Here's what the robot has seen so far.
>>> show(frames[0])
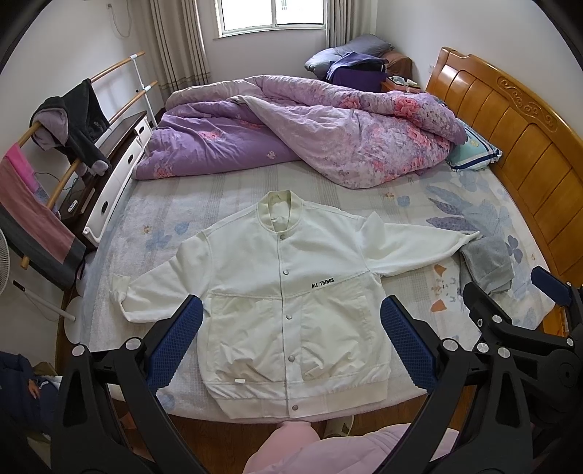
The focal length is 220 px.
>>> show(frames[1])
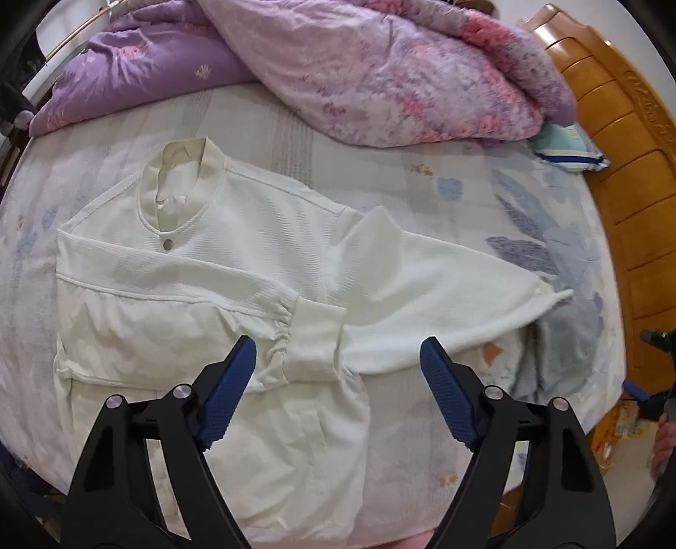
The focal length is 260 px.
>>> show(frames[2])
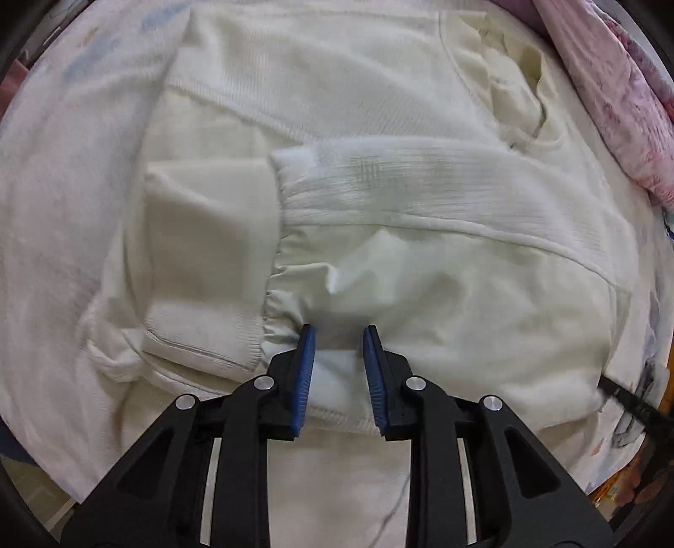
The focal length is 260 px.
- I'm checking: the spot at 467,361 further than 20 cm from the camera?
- nope
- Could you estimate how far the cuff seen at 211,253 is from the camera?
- 10.2 cm
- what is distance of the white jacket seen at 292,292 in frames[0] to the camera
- 60.1 cm
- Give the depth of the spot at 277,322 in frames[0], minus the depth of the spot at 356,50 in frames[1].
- 18.6 cm
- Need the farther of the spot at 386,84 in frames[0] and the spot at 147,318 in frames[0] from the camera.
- the spot at 386,84 in frames[0]
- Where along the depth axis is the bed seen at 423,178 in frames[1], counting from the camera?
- 44.2 cm
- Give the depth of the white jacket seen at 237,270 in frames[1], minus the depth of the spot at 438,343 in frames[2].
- 21.3 cm
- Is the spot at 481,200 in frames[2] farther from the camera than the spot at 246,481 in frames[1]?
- nope
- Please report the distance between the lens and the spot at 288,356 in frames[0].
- 49.7 cm
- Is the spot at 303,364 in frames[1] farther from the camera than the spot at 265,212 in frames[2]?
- yep
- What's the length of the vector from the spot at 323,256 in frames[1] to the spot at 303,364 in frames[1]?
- 14.9 cm
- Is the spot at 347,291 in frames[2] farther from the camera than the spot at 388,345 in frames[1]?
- nope
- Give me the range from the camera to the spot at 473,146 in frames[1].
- 50.5 cm
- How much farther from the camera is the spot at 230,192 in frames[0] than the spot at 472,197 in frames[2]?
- 73.9 cm
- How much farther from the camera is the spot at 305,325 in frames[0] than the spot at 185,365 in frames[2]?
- 44.2 cm
